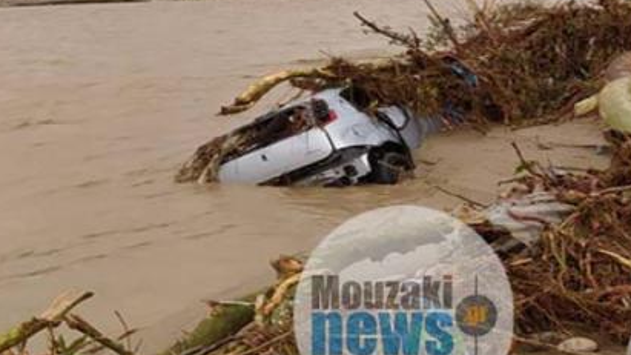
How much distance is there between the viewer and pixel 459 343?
291 cm

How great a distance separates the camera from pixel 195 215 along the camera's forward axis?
241 inches

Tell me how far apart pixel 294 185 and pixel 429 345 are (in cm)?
393

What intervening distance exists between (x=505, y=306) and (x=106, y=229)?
3.48 metres

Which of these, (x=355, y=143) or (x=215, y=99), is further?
(x=215, y=99)

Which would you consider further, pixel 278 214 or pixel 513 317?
pixel 278 214

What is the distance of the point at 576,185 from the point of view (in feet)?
13.8

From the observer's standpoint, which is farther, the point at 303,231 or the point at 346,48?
the point at 346,48

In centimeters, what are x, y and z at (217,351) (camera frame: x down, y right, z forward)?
(58, -32, 284)

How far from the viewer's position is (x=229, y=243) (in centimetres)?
542

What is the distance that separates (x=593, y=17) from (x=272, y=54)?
9.56 metres

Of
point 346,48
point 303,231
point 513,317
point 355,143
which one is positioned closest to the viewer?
point 513,317

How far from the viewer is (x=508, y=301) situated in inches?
128

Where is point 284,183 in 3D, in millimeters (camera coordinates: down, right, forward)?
(49, -241, 6810)

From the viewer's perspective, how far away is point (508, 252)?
12.0 feet

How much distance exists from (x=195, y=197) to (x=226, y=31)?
18429mm

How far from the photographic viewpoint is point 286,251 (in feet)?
16.9

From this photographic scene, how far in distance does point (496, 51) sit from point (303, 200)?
364 centimetres

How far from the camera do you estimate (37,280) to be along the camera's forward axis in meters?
4.96

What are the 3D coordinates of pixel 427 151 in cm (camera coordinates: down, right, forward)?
(-24, 103, 769)

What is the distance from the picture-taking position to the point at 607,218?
3.83 metres

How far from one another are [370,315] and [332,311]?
0.46 ft

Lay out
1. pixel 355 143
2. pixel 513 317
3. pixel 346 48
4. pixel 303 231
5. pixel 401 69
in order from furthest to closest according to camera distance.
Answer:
pixel 346 48 > pixel 401 69 > pixel 355 143 > pixel 303 231 > pixel 513 317
